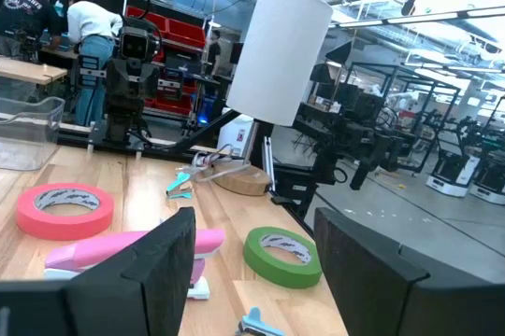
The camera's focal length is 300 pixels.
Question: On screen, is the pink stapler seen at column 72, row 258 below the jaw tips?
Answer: yes

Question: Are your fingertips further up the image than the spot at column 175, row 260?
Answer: yes

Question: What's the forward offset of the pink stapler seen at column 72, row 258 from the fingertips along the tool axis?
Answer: 14.4 centimeters

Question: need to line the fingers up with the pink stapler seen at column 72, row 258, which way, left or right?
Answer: left

